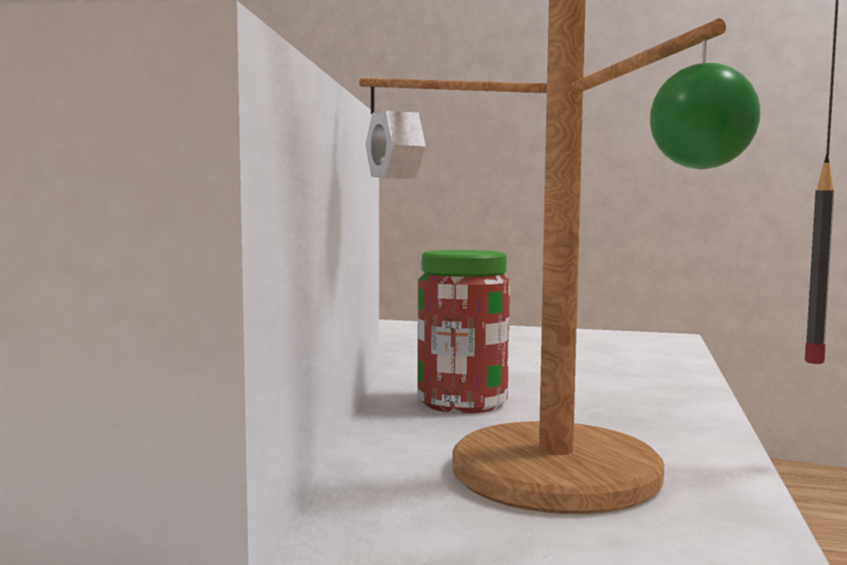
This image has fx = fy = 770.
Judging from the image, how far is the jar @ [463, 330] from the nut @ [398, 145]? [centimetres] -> A string stretched from the jar @ [463, 330] to the nut @ [398, 145] would measure 15.2 centimeters.
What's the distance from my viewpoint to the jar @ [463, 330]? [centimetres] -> The depth of the jar @ [463, 330] is 52.9 centimeters.
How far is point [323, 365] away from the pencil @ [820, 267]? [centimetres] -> The real-world distance between point [323, 365] and the pencil @ [820, 267] is approximately 28.1 centimeters.
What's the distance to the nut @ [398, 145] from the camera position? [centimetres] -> Judging by eye, the nut @ [398, 145] is 43.4 centimeters from the camera.
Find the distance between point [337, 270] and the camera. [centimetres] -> In camera coordinates, point [337, 270] has a depth of 46.8 centimeters.
